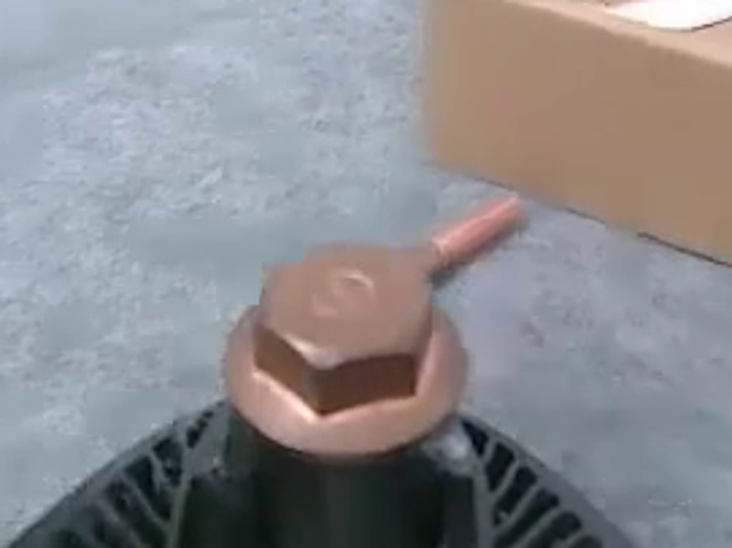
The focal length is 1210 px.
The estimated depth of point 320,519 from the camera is 0.12 m.
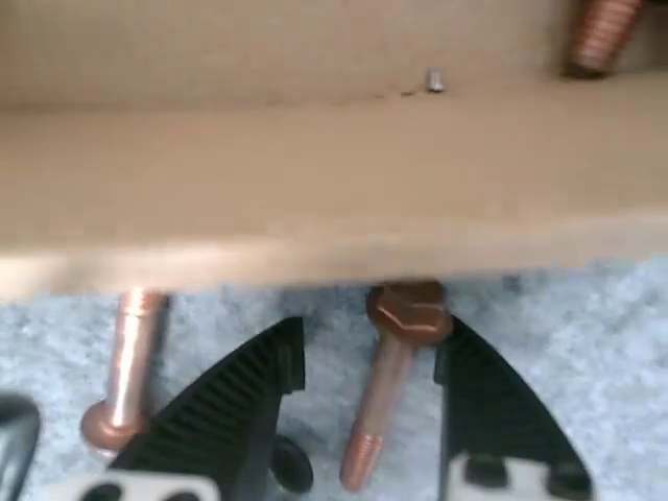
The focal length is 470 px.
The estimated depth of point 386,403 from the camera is 0.13 m.
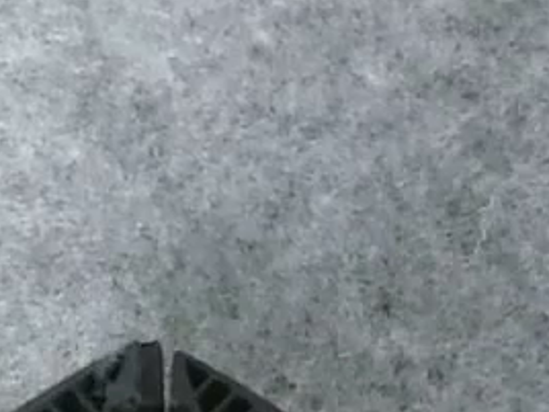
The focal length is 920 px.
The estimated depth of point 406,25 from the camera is 0.16 m.
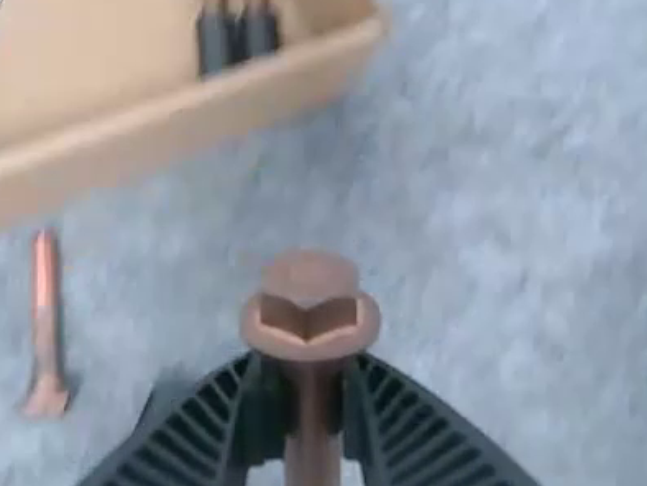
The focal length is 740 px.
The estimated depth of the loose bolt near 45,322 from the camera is 0.30 m.
